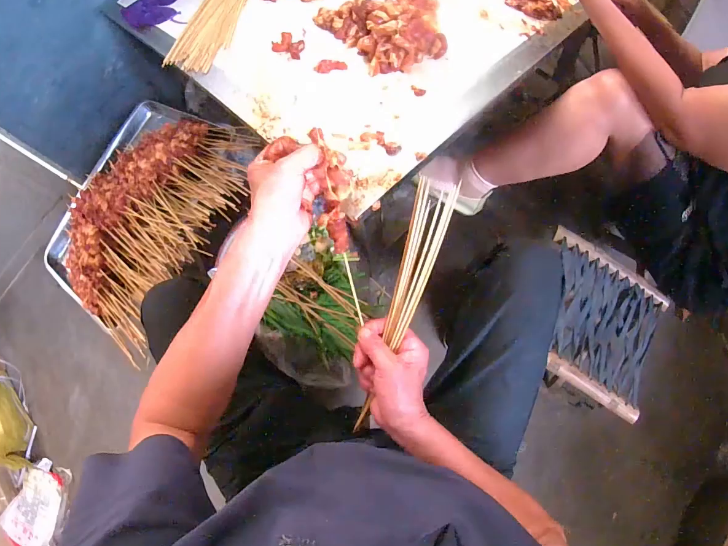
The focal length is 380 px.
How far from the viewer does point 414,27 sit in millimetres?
419

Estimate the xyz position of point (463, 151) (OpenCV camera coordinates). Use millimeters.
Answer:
(199, -233, 691)

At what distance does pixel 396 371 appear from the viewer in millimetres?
374

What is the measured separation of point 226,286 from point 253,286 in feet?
0.084

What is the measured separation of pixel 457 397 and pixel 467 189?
17.69 inches

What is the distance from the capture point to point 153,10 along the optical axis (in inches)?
20.32

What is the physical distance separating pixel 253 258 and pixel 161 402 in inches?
6.40

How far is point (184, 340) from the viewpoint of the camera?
0.322m

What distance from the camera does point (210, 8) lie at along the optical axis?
0.496 metres

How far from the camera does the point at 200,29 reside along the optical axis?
48.5 centimetres

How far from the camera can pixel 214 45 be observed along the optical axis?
0.476 meters

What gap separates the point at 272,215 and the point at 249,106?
205 mm

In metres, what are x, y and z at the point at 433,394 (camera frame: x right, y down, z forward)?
(0.091, 0.150, 0.452)

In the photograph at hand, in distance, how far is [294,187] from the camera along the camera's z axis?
34.4 centimetres

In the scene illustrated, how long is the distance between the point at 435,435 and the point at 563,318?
0.365m

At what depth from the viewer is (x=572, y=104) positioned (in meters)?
0.462

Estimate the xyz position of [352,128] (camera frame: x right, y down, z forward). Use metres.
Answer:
(-0.009, -0.170, 0.425)
